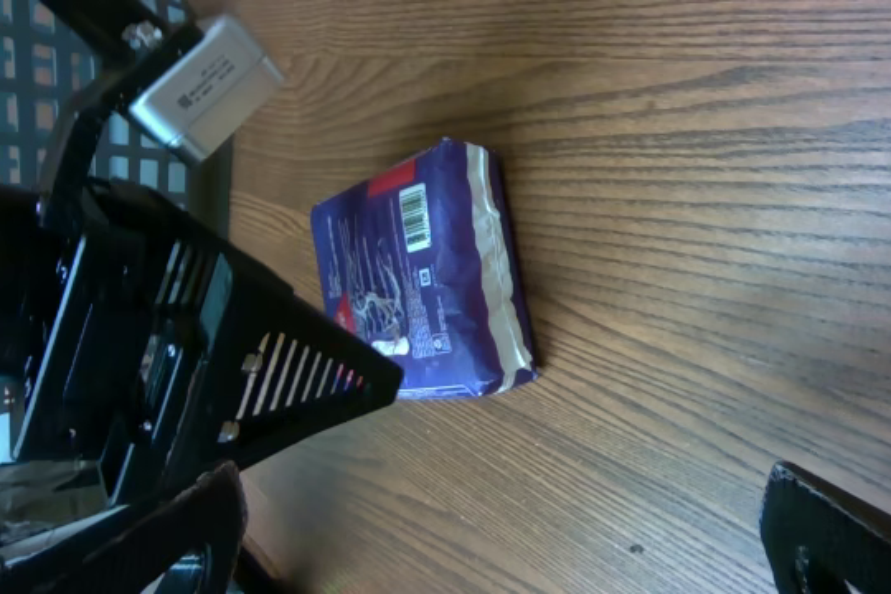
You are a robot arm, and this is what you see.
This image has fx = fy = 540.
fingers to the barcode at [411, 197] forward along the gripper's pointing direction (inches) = 7.6
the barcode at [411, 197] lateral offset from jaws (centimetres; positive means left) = +4.6
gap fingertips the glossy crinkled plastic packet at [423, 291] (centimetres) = 18.3
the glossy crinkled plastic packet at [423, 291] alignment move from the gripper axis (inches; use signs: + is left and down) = (+1.6, +1.5)
